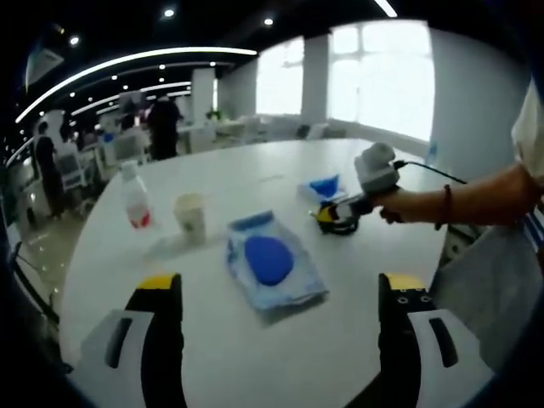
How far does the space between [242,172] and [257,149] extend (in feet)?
1.413

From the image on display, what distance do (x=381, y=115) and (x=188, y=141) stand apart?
3.082m

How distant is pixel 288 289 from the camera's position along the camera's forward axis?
240 mm

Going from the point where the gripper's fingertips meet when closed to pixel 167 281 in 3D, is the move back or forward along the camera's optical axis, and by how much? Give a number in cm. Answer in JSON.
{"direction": "back", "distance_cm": 3.9}

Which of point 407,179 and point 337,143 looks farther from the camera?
point 337,143

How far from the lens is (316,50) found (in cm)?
232.2

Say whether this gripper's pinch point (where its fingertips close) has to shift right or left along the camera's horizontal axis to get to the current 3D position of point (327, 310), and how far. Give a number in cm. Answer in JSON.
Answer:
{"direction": "right", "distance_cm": 7.0}

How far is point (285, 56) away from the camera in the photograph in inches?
116.19

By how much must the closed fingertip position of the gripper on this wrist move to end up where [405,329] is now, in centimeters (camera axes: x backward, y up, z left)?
(7.7, -0.6, -5.7)

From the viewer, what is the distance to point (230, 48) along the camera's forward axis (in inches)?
114.66

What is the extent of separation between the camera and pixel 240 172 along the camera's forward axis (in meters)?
0.679

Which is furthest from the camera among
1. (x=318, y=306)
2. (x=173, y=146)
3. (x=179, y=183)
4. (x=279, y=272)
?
(x=173, y=146)

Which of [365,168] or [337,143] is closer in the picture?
[365,168]

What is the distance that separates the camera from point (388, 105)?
1.846 meters

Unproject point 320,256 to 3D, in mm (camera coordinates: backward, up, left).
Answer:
(-309, -103, -74)

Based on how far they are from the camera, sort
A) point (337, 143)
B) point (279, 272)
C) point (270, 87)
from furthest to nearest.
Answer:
point (270, 87) → point (337, 143) → point (279, 272)

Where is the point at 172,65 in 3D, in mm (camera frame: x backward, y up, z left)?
(-3203, 3577, 2876)

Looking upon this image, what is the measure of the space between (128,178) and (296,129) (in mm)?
2647

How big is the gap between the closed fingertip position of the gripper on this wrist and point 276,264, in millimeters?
162

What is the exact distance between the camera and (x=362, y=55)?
180.1cm

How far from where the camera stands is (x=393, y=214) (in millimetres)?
266

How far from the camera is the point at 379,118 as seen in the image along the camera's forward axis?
2036 millimetres

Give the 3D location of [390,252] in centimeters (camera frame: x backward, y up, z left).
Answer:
(-30.6, -11.0, -22.7)

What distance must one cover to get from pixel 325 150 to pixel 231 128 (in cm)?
255.5

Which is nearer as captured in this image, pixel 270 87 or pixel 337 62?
pixel 337 62

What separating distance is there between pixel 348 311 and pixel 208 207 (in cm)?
39.0

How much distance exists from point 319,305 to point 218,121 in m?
3.494
